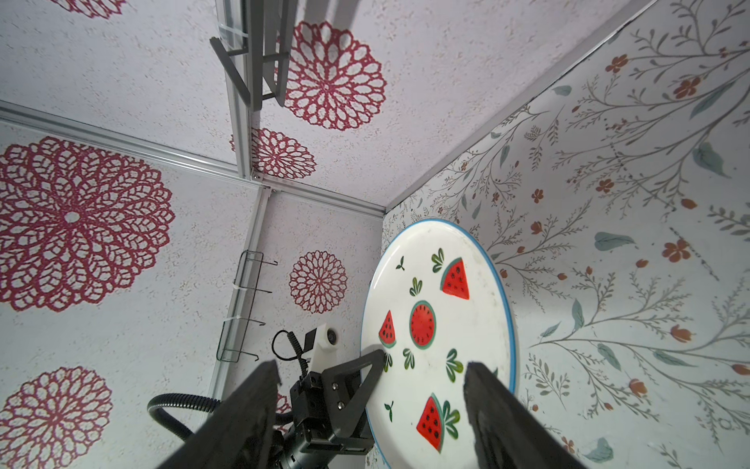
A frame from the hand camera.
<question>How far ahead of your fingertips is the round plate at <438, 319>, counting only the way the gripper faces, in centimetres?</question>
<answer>11.2 centimetres forward.</answer>
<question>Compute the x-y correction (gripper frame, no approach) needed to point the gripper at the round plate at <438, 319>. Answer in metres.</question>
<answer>Move 0.061 metres to the right and 0.086 metres down.</answer>
